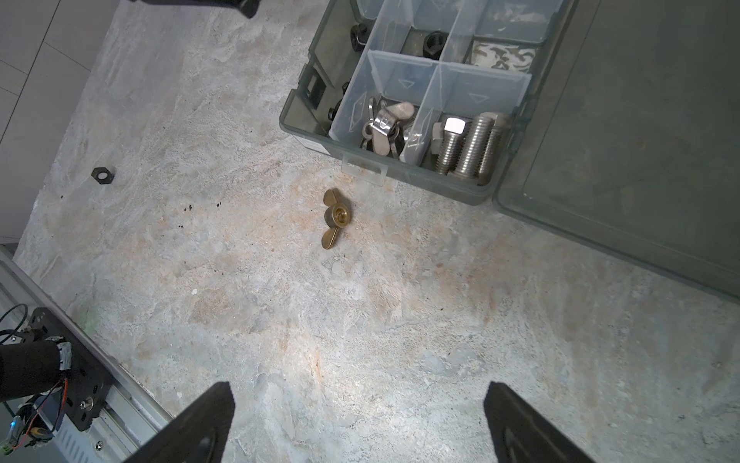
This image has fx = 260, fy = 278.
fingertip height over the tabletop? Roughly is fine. 148 mm
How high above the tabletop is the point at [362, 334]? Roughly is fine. 0 mm
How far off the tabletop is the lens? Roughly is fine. 244 mm
